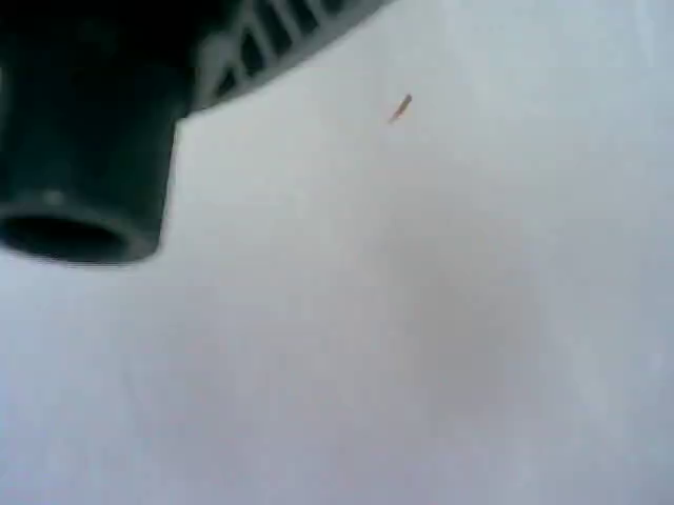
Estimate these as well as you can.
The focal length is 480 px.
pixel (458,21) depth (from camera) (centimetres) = 17.4
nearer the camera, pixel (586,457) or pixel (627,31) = pixel (627,31)
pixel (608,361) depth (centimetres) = 18.9
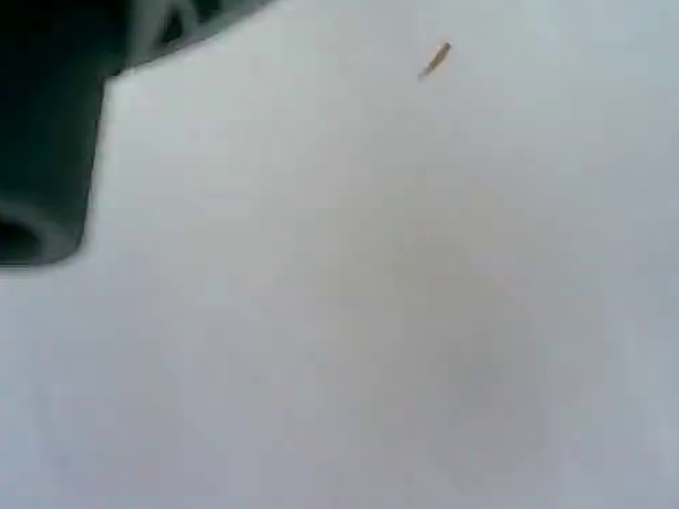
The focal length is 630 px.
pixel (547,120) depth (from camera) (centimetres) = 17.6
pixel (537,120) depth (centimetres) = 17.7
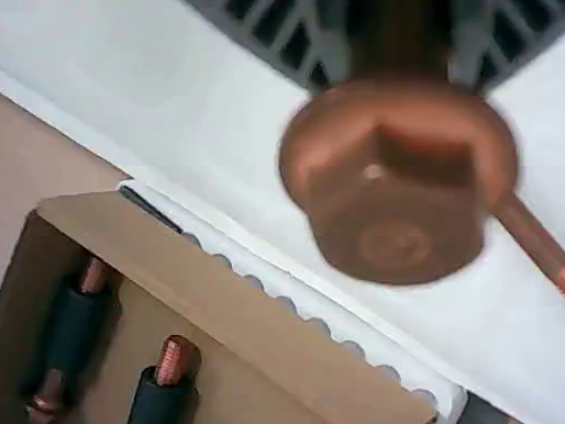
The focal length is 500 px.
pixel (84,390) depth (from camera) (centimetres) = 29.0
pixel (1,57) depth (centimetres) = 26.9
